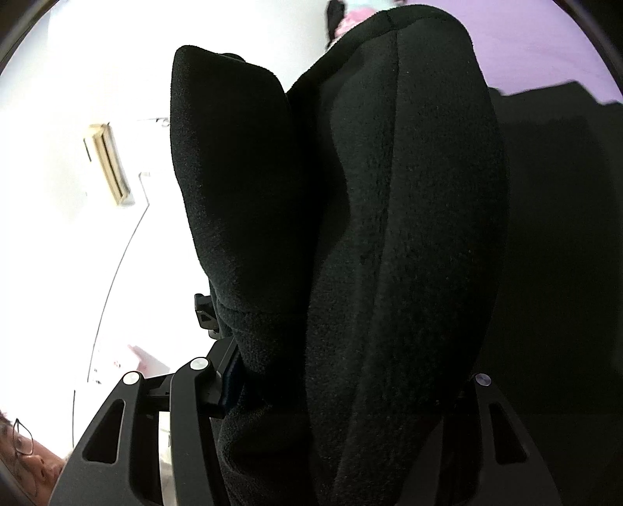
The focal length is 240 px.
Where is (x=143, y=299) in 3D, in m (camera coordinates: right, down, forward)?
(-1.481, 0.343, 1.790)

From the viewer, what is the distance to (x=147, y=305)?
177.3cm

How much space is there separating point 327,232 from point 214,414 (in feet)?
0.23

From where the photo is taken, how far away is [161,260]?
197.1 centimetres

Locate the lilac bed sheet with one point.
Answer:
(545, 42)

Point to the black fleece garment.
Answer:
(389, 233)

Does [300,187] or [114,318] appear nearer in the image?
[300,187]

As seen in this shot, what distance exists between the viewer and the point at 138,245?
196.1cm

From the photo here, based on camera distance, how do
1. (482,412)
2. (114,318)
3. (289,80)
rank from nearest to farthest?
1. (482,412)
2. (289,80)
3. (114,318)

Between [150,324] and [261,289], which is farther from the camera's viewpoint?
[150,324]

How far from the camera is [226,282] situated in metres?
0.08

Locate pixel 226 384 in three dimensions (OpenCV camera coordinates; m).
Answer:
(-0.028, 0.043, 0.073)

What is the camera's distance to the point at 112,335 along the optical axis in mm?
1556

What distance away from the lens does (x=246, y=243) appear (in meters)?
0.07

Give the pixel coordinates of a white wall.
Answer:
(78, 233)

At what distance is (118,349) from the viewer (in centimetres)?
152.0

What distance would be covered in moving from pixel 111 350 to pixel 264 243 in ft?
7.75

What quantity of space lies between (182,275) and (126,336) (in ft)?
2.60

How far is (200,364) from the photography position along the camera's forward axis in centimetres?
7.7

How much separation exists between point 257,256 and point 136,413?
0.221 feet
